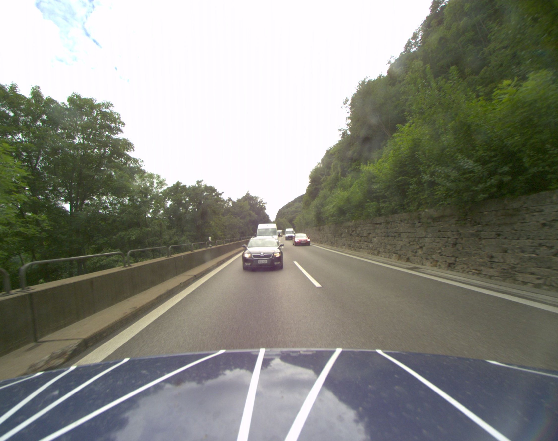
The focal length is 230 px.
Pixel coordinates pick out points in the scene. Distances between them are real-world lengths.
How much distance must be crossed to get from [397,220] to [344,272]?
467cm

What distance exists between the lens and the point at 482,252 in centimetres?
691

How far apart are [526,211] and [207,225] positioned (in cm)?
2981

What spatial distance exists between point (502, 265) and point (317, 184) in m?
71.3

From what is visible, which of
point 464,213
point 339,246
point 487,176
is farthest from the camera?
point 339,246

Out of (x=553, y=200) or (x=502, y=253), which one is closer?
(x=553, y=200)

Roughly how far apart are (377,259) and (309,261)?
140 inches

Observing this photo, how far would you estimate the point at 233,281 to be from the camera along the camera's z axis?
791 centimetres

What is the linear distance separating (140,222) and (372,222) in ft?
51.5

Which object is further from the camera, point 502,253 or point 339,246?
point 339,246

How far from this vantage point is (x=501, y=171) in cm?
672

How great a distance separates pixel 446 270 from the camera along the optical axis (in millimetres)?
7940

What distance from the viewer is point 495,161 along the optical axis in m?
7.34

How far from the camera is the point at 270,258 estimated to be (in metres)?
10.2

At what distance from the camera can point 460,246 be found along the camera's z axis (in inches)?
302

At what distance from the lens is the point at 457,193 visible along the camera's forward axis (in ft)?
26.7

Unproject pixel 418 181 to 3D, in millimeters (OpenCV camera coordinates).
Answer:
(6155, -1693, 10744)

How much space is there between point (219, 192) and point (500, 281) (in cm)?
2658

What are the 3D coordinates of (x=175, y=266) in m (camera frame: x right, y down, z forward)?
(-3.75, 1.66, 7.82)

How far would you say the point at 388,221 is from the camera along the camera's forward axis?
505 inches

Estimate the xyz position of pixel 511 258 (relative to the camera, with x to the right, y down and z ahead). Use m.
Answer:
(5.83, 0.98, 6.12)

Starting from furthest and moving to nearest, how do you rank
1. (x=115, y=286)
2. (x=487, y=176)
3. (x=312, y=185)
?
(x=312, y=185)
(x=487, y=176)
(x=115, y=286)

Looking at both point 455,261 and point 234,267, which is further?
point 234,267
